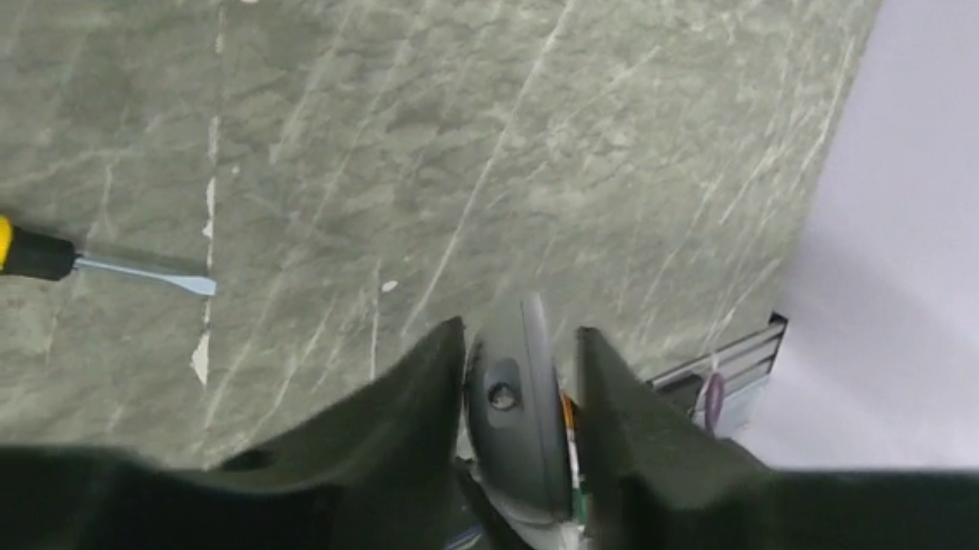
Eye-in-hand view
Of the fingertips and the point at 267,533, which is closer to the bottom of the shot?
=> The point at 267,533.
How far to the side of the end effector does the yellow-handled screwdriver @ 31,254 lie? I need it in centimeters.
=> Left: 14.7 cm.
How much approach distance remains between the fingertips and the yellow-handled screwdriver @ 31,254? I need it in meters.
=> About 0.043 m.
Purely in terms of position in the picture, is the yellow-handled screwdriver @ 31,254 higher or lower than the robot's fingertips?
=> Higher.
